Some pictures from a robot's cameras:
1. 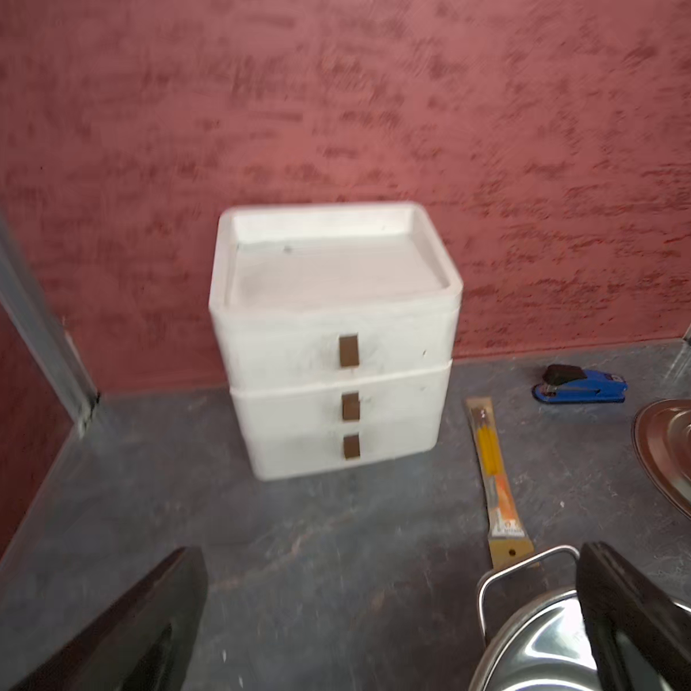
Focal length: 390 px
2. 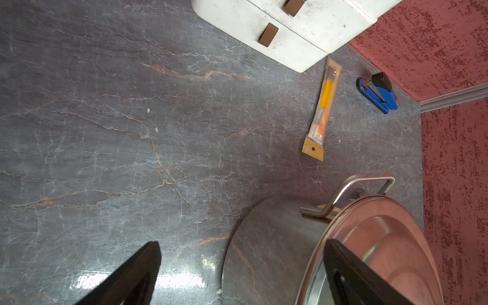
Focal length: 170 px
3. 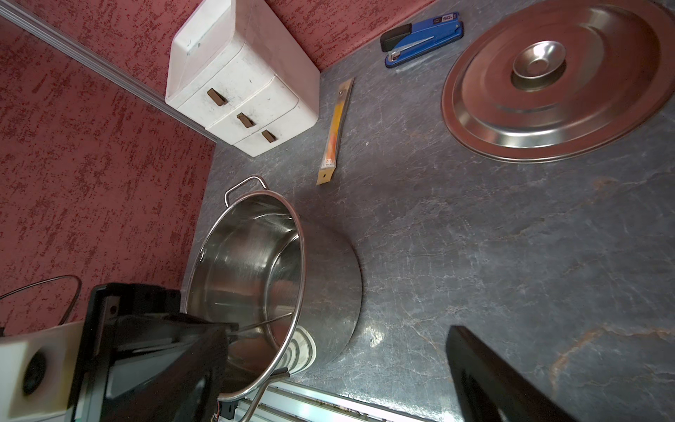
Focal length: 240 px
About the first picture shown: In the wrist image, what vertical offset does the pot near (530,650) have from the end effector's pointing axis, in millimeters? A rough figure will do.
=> down: 237mm
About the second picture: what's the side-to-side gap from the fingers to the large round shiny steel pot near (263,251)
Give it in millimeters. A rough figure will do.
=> right: 27mm
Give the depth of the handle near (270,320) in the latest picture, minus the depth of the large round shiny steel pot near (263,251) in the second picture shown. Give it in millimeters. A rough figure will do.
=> 261mm
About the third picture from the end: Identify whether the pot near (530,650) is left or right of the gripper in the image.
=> right
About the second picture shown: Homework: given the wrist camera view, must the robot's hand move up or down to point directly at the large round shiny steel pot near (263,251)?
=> down
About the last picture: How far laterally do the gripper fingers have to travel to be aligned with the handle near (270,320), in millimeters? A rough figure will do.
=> left: 130mm
